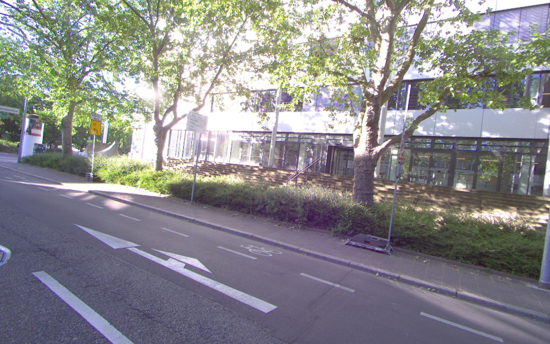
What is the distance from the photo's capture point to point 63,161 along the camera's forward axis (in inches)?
731

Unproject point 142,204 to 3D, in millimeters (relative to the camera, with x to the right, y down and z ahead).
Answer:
(-4886, 861, 10331)

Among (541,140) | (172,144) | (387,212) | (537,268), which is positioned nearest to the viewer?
(537,268)

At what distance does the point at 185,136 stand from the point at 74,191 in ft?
67.8

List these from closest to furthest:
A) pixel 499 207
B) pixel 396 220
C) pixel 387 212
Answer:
pixel 396 220 → pixel 387 212 → pixel 499 207

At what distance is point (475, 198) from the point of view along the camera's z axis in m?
13.3

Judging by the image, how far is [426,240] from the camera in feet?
23.7

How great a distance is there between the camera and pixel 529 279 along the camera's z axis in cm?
605

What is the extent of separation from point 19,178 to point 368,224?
1652 cm

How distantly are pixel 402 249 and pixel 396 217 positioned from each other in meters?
1.00

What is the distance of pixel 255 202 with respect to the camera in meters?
10.2

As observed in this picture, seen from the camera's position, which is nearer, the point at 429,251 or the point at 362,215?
the point at 429,251

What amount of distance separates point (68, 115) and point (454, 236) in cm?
2263

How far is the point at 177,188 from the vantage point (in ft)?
40.0

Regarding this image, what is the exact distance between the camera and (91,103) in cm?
1991

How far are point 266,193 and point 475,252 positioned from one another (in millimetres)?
5947

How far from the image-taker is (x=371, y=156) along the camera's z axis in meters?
8.53

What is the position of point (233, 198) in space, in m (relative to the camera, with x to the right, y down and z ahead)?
(-1.61, 0.69, 10.76)

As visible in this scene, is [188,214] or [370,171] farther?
[188,214]

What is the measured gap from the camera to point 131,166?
15251 millimetres

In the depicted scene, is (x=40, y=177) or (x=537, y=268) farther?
(x=40, y=177)

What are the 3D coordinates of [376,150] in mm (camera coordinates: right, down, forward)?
(3063, -851, 8620)

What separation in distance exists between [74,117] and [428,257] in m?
25.5
